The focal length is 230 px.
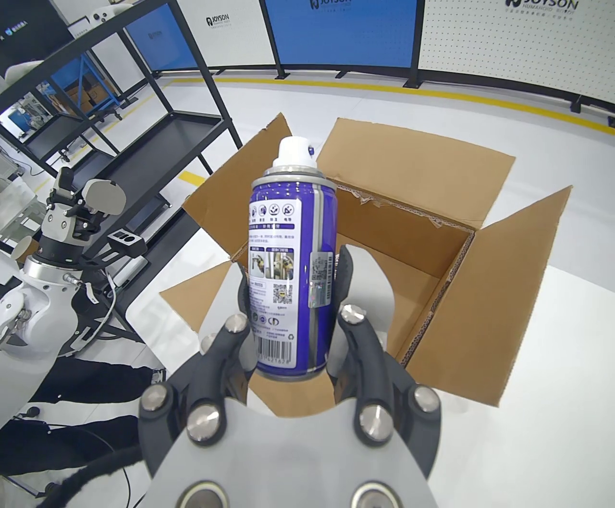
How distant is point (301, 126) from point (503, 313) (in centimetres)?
211.7

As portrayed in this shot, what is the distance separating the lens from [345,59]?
207.2cm

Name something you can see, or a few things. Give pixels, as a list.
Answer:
- spray can (283,226)

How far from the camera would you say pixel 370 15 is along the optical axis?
5.508 feet

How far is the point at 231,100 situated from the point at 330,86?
114.9cm

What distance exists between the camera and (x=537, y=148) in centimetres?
132.1

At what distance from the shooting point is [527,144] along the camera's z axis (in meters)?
1.358

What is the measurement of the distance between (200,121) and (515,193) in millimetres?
1605

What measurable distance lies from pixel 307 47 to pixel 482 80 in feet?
5.279

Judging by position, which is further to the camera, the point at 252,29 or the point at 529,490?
the point at 252,29

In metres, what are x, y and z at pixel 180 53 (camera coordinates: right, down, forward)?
(-1.603, -2.733, 2.857)

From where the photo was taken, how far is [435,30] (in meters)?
1.564

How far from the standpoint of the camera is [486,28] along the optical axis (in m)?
1.377

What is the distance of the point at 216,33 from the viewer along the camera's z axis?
8.095ft

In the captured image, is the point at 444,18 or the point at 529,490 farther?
the point at 444,18

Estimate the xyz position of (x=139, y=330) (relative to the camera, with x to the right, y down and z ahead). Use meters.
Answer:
(-0.393, 0.178, 0.555)

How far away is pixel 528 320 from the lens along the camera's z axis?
166 mm

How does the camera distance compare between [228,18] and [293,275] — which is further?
[228,18]
